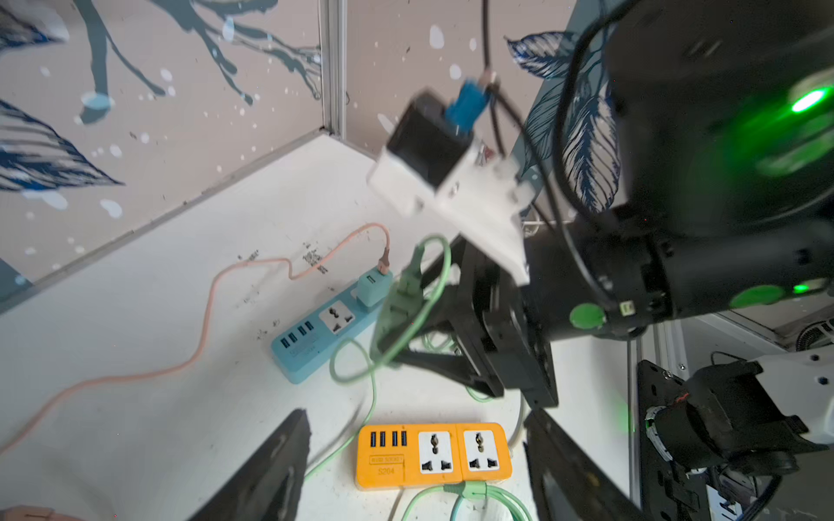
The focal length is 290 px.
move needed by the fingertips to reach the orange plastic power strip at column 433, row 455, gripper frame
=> right by 0.7 inches, down by 8.5 inches, forward by 4.6 inches
